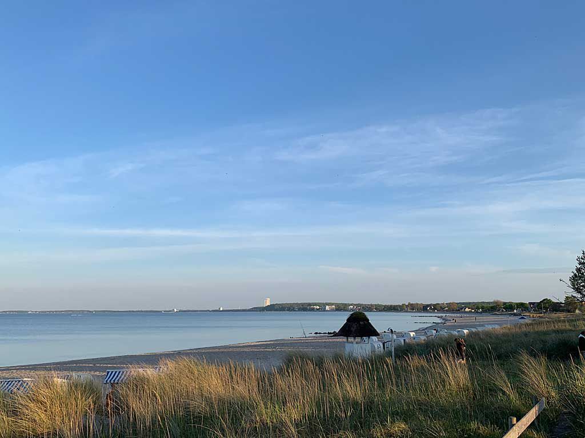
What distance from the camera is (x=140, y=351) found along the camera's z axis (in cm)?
3738

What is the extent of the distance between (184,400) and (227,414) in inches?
41.9

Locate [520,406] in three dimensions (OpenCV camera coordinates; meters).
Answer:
(2.64, 2.18, 6.32)

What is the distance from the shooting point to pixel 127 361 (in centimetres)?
2550

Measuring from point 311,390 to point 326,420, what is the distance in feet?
3.66

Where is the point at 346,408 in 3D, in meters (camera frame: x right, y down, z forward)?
(0.66, 2.31, 6.63)

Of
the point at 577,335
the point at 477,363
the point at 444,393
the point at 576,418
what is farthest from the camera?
the point at 577,335

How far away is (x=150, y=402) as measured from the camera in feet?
23.0

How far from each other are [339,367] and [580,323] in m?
13.5

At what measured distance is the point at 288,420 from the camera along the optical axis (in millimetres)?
5969

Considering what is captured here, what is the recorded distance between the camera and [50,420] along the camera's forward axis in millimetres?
6629

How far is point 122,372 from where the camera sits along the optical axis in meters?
8.99

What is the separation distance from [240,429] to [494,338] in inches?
489

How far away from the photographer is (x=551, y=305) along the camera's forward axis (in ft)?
210

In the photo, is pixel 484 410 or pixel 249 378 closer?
pixel 484 410

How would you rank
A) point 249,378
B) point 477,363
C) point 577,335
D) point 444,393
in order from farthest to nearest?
point 577,335 → point 477,363 → point 249,378 → point 444,393

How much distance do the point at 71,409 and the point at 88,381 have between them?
183 cm

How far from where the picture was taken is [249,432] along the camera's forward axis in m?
5.80

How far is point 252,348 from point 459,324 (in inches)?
1530

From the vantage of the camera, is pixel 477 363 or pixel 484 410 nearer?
pixel 484 410

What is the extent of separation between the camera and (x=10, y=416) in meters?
6.89

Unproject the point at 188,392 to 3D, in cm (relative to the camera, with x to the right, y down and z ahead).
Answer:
(-147, 246, 768)

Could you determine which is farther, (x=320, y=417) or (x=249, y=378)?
(x=249, y=378)
